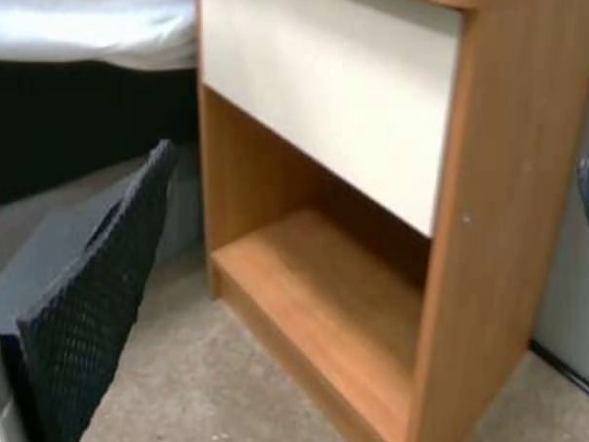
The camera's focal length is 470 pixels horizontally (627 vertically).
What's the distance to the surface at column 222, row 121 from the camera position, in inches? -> 26.8 inches.
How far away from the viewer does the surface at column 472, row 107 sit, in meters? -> 0.338 meters.
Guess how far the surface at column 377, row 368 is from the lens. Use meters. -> 0.595 meters.
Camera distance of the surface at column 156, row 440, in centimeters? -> 61.6 centimeters.
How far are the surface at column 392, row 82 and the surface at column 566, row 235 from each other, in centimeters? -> 37.9 centimeters.
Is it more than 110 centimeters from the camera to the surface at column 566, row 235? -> No.
